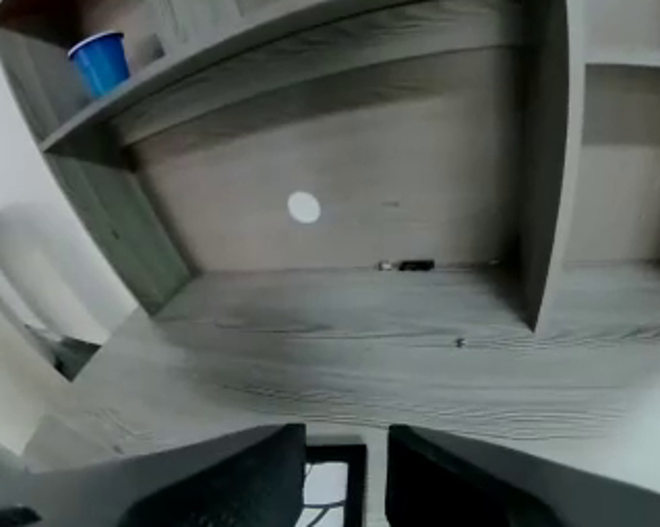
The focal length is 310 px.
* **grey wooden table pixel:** <375, 339>
